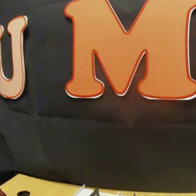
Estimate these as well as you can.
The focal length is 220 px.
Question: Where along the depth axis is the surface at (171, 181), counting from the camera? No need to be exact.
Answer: 62 cm.

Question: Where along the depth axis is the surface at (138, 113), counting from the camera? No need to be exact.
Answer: 55 cm.

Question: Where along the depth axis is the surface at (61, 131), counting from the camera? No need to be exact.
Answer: 69 cm.

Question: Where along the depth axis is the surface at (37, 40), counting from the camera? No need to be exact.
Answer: 63 cm.

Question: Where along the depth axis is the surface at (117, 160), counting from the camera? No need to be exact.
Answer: 65 cm.

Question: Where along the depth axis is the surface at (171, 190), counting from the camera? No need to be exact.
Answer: 64 cm.

